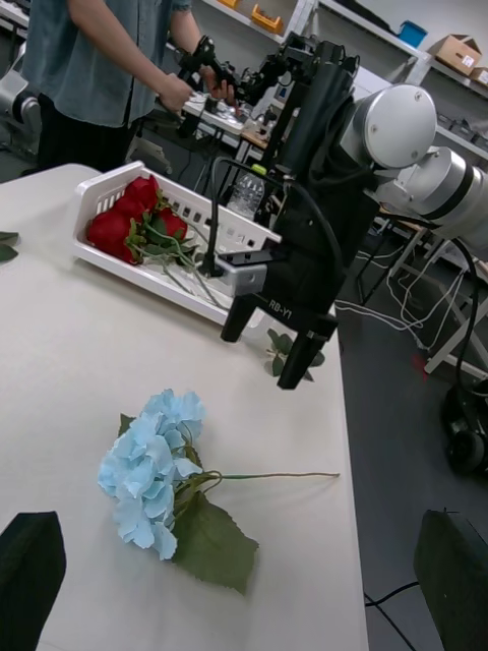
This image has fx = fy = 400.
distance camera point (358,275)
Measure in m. 3.63 m
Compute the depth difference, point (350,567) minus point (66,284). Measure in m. -0.17 m
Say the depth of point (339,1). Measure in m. 4.61 m
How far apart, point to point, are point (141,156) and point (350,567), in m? 3.63 m
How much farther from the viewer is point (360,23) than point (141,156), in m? 1.17 m
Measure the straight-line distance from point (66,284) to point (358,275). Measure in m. 3.33 m
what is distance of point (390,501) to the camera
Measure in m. 1.63 m
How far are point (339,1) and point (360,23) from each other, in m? 0.36 m
